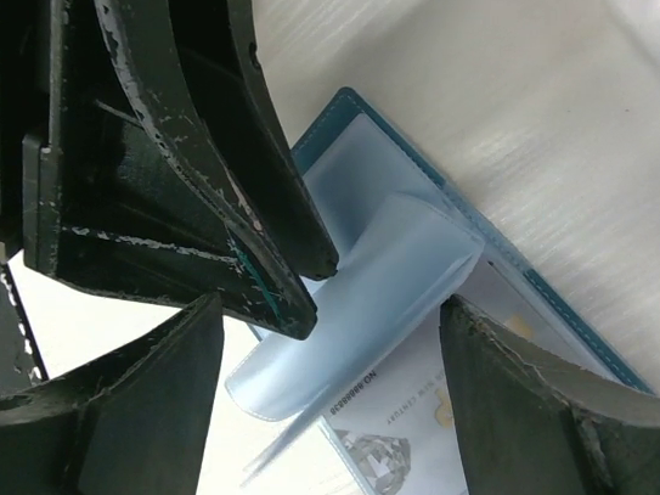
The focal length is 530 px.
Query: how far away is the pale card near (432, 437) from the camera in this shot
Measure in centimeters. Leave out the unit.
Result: 18.0
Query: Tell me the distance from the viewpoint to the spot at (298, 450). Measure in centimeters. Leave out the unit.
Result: 22.3
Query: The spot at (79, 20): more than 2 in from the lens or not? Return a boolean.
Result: True
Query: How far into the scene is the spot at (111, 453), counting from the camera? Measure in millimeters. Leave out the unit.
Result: 76
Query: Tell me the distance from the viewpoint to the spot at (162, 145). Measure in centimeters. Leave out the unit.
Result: 12.1
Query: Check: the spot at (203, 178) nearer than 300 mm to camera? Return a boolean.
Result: True
